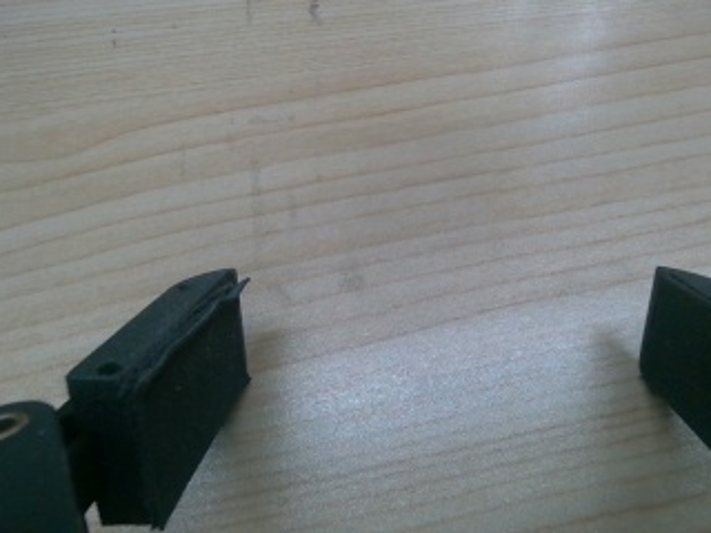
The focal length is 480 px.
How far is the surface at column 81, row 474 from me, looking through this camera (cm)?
6.0 cm
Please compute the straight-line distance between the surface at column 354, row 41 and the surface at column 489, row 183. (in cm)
6.6 cm
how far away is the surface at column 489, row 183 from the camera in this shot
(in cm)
12.4 cm
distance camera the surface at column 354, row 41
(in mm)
150 mm
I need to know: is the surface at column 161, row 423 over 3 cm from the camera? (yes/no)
yes
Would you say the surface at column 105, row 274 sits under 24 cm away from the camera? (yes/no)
yes
